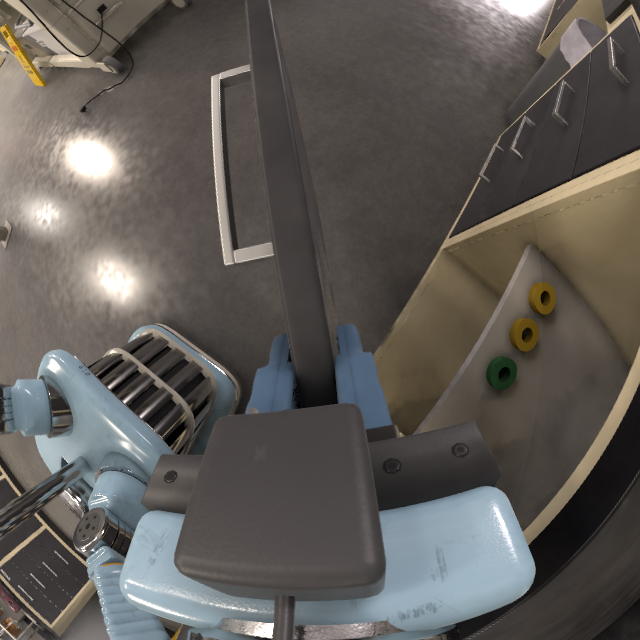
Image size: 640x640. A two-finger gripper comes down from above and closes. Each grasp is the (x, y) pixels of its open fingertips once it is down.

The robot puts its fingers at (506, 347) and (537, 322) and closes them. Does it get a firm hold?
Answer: Yes

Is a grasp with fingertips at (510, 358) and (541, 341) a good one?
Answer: No

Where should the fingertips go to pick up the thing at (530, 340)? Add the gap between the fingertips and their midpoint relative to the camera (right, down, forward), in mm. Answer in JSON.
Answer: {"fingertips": [[517, 354], [526, 312]], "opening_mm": 80, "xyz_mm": [373, 26, 431]}

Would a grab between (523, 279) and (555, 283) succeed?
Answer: No

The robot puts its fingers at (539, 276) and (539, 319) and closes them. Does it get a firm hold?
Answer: Yes

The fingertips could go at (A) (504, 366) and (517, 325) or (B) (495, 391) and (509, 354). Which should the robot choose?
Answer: B

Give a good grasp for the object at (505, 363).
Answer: [[490, 391], [509, 352]]

